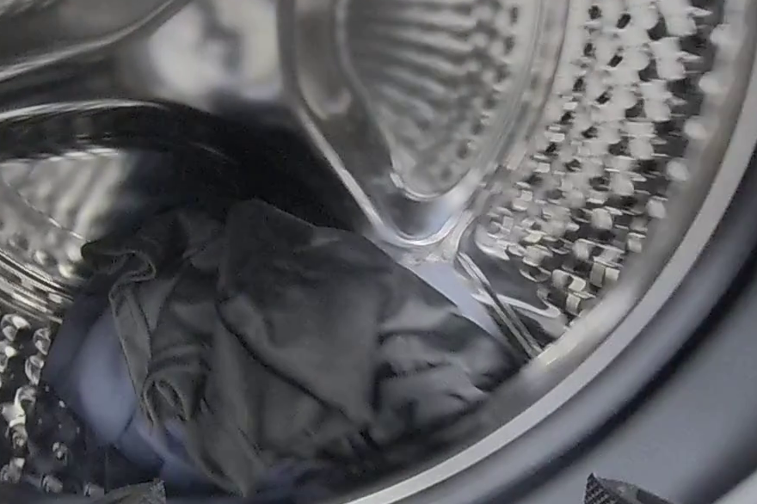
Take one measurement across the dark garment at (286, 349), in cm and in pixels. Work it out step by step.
Real size ≈ 13.0 cm
Endpoints: (235, 493), (330, 229)
Size in pixels = √((330 − 235)² + (493 − 229)²) = 281 px
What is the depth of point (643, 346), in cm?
14.5
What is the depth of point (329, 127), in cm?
29.0
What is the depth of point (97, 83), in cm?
23.2
